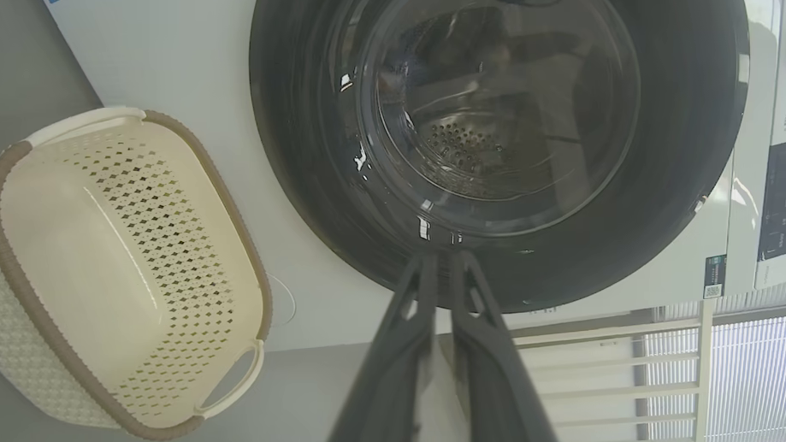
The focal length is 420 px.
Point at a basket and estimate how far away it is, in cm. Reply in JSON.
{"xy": [87, 250], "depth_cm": 43.5}
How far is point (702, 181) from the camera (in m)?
0.40
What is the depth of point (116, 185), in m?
0.46
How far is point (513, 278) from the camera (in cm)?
48.4
